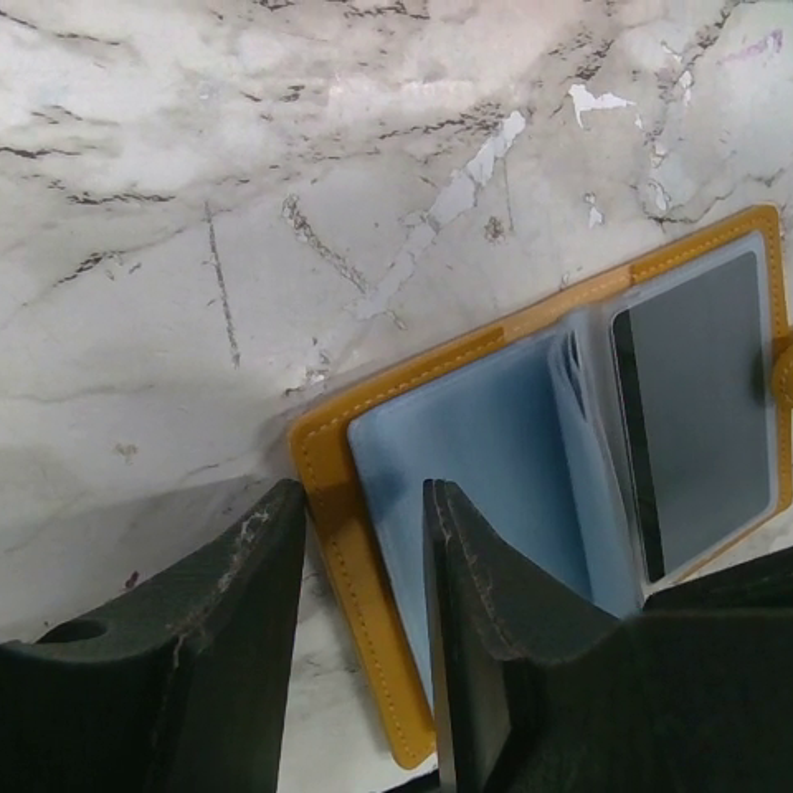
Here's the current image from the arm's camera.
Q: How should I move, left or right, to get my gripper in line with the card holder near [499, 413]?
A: right
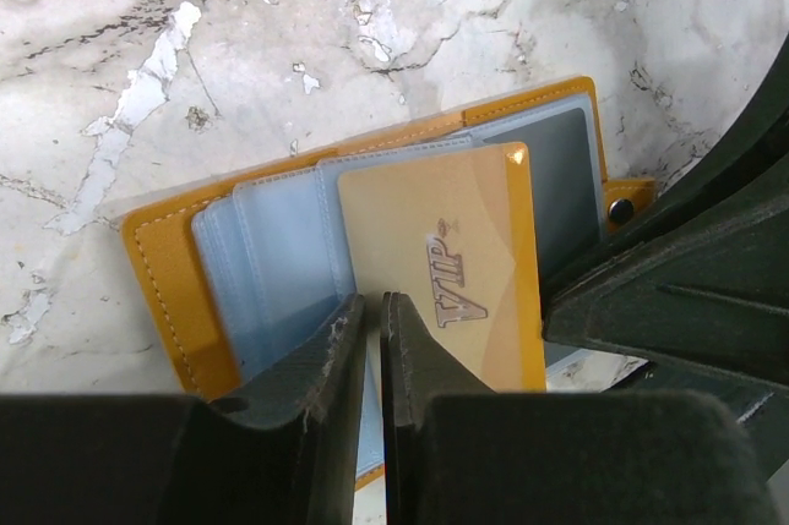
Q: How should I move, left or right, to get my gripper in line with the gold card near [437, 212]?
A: right
